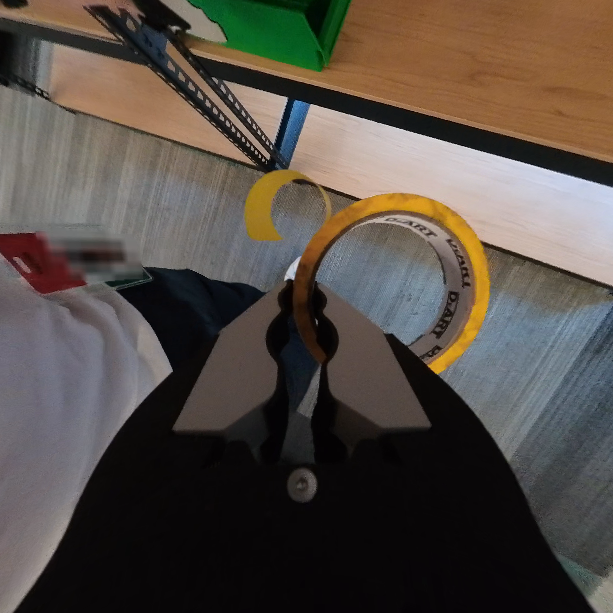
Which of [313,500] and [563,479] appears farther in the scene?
[563,479]

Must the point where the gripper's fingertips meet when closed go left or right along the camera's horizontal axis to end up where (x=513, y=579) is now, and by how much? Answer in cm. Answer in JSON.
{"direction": "right", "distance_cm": 3.3}

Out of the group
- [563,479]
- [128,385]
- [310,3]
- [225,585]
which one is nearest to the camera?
[225,585]

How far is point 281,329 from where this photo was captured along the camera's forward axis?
0.104 metres

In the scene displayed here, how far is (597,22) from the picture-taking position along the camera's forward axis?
11.74 inches

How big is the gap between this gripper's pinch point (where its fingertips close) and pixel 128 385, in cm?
18.4

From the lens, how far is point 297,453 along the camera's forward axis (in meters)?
1.214

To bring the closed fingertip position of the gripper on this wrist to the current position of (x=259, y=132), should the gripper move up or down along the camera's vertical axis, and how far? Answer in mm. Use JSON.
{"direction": "up", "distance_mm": 487}

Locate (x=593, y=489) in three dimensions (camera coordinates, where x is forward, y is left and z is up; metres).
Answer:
(0.916, -1.021, -0.651)

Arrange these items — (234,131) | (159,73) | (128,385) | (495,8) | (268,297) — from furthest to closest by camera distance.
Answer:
1. (234,131)
2. (159,73)
3. (495,8)
4. (128,385)
5. (268,297)

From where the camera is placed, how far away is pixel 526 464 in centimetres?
96.3

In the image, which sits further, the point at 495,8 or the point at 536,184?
the point at 536,184

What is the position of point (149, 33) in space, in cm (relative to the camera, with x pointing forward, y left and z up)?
(47.2, 28.7, 50.1)

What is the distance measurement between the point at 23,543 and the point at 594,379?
1.366 metres

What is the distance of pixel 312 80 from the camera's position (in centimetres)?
38.7

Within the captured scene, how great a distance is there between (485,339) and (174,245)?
1.412m

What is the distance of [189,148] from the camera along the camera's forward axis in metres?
1.185

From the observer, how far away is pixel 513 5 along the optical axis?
0.316 meters

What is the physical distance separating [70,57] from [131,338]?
5.781 feet

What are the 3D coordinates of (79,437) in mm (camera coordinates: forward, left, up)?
(184, 163, -94)

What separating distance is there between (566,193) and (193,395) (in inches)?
44.60

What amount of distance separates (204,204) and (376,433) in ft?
4.375

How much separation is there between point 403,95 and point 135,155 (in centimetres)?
140.5

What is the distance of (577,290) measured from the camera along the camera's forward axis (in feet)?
2.838

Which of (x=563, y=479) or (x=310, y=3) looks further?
(x=563, y=479)

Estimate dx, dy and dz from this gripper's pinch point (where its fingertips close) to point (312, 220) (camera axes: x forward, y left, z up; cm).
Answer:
(92.1, -2.5, 34.6)

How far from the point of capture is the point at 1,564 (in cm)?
14.0
